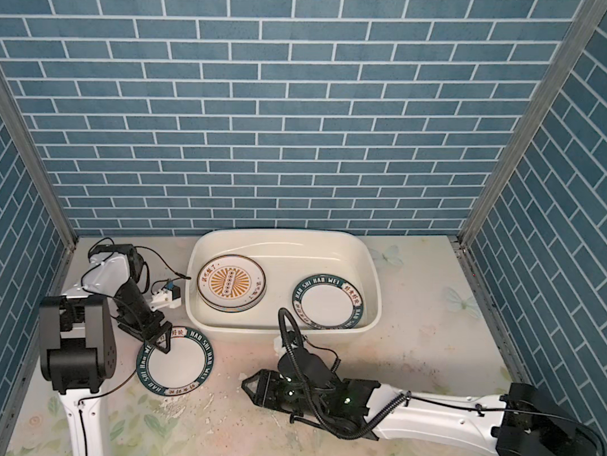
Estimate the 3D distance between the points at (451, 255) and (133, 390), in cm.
95.1
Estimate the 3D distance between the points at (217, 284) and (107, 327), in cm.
50.0
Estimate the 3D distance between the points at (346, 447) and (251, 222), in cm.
65.8
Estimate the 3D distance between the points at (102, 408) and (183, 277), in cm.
35.0
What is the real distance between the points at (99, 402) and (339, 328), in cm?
59.5
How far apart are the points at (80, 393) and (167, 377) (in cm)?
34.5
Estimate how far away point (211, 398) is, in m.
0.921
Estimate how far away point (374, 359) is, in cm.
98.6
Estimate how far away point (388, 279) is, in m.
1.164
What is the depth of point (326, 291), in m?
1.094
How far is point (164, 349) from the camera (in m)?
0.927
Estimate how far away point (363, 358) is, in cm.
99.1
